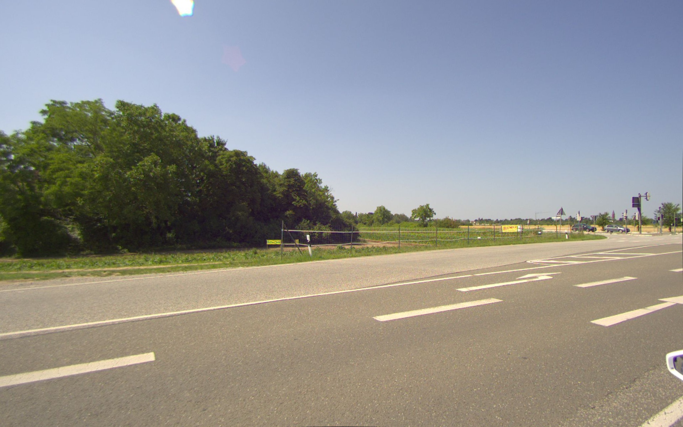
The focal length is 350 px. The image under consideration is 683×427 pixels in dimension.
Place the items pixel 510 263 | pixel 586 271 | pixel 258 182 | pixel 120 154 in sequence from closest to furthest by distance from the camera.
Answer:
pixel 586 271
pixel 510 263
pixel 120 154
pixel 258 182

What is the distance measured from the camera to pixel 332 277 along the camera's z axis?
27.7 feet

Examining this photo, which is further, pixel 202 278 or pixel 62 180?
pixel 62 180

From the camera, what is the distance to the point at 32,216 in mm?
34149

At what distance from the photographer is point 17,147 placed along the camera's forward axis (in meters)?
30.8

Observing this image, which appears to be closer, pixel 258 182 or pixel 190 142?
pixel 190 142

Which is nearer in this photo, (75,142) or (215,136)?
(75,142)

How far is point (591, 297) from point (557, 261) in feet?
19.9

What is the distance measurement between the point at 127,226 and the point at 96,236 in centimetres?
298

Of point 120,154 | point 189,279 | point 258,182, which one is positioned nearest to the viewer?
point 189,279

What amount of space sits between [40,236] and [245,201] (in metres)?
21.0

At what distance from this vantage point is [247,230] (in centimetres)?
4333

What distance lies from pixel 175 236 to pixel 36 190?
12933 mm

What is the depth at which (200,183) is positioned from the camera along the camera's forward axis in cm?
4527

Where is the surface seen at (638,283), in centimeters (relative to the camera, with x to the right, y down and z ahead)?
(701, 153, 833)

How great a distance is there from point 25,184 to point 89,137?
7.07m

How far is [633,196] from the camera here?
58969 mm

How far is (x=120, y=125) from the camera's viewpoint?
3441 centimetres

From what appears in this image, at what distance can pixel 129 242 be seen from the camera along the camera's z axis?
124 feet

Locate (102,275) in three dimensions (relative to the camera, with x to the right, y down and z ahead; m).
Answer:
(-7.13, 1.68, 10.32)

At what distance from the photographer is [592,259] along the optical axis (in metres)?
13.1

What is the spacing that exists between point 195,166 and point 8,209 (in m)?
18.0

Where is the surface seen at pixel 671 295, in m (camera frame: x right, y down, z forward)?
(6.59, 1.54, 7.05)
